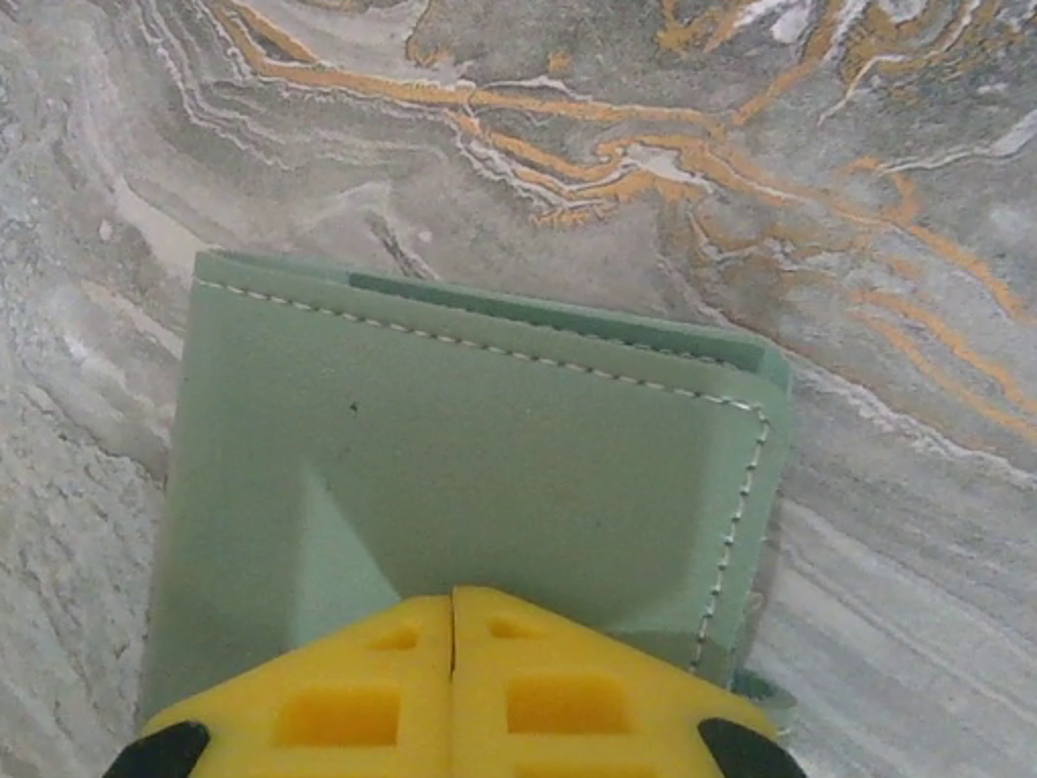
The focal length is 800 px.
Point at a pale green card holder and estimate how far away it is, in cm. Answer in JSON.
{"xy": [388, 437], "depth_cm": 9.1}
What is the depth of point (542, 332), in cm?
8.5
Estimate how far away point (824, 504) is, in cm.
9.6
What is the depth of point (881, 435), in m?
0.094
